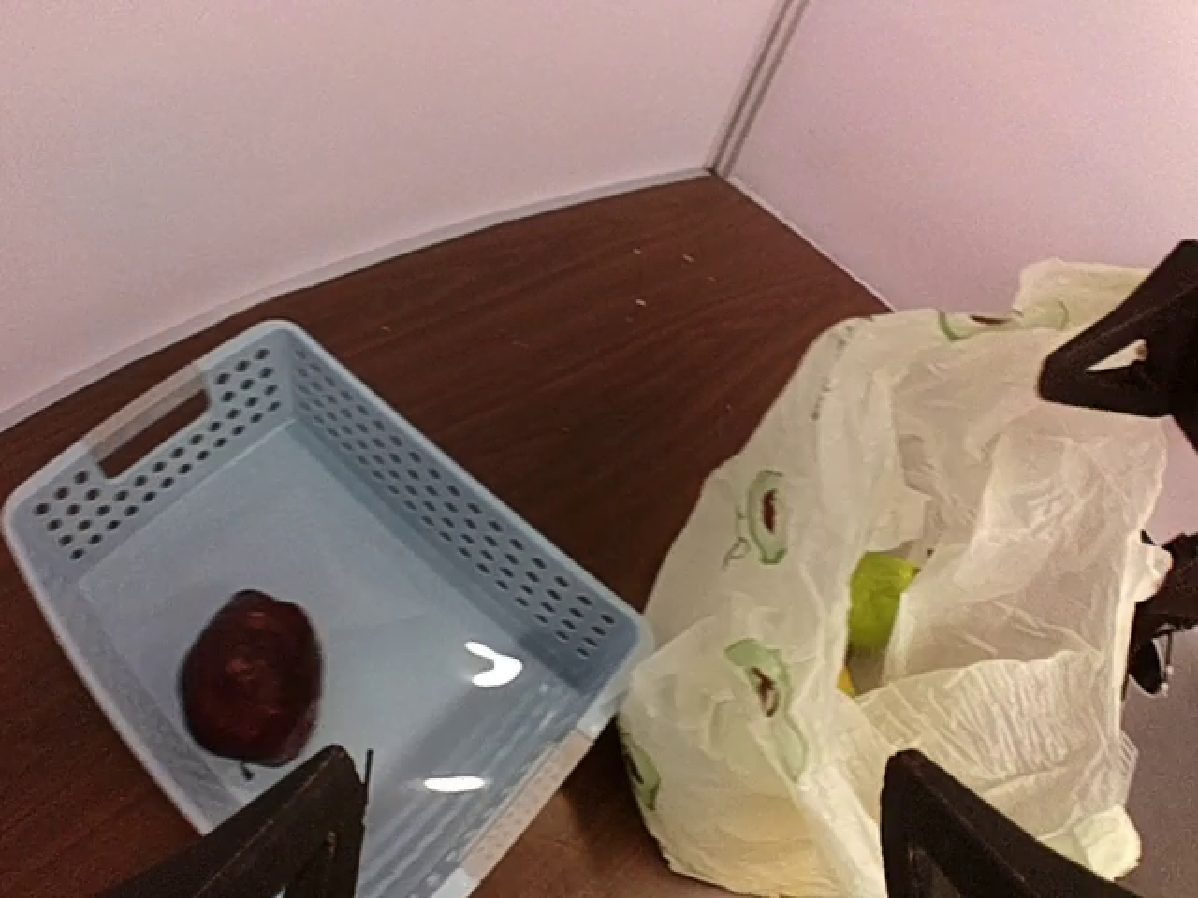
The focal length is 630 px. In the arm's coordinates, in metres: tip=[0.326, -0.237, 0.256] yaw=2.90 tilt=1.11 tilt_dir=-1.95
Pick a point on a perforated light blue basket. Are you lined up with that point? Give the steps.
Perforated light blue basket: pixel (480, 655)
Spot straight below the gripper: (511, 846)
Gap right in the image ≈ -0.017 m
Gap up in the image ≈ 0.112 m
Image right, in the arm's axes = (cos(yaw), sin(yaw)) = (cos(2.90), sin(2.90)) = (-0.971, 0.239)
Image up, in the arm's axes = (-sin(yaw), cos(yaw)) = (-0.239, -0.971)
Move = gap right * image right + gap up * image up = -0.017 * (-0.971, 0.239) + 0.112 * (-0.239, -0.971) = (-0.010, -0.113) m
New position = tip + move = (0.326, -0.237) + (-0.010, -0.113) = (0.316, -0.350) m
Length of the move = sqrt((-0.010)^2 + (-0.113)^2) = 0.113 m
Lined up (within 0.02 m)? 0.113 >= 0.02, so no
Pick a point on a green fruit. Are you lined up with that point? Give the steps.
Green fruit: pixel (880, 580)
Spot straight below the gripper: (511, 846)
Gap right in the image ≈ 0.214 m
Gap up in the image ≈ 0.155 m
Image right, in the arm's axes = (cos(yaw), sin(yaw)) = (cos(2.90), sin(2.90)) = (-0.971, 0.239)
Image up, in the arm's axes = (-sin(yaw), cos(yaw)) = (-0.239, -0.971)
Move = gap right * image right + gap up * image up = 0.214 * (-0.971, 0.239) + 0.155 * (-0.239, -0.971) = (-0.245, -0.099) m
New position = tip + move = (0.326, -0.237) + (-0.245, -0.099) = (0.081, -0.336) m
Length of the move = sqrt((-0.245)^2 + (-0.099)^2) = 0.264 m
Lined up (within 0.02 m)? 0.264 >= 0.02, so no
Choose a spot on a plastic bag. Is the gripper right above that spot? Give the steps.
Plastic bag: pixel (983, 466)
Spot straight below the gripper: (511, 846)
Gap right in the image ≈ 0.197 m
Gap up in the image ≈ 0.153 m
Image right, in the arm's axes = (cos(yaw), sin(yaw)) = (cos(2.90), sin(2.90)) = (-0.971, 0.239)
Image up, in the arm's axes = (-sin(yaw), cos(yaw)) = (-0.239, -0.971)
Move = gap right * image right + gap up * image up = 0.197 * (-0.971, 0.239) + 0.153 * (-0.239, -0.971) = (-0.228, -0.101) m
New position = tip + move = (0.326, -0.237) + (-0.228, -0.101) = (0.098, -0.338) m
Length of the move = sqrt((-0.228)^2 + (-0.101)^2) = 0.249 m
Lined up (within 0.02 m)? 0.249 >= 0.02, so no
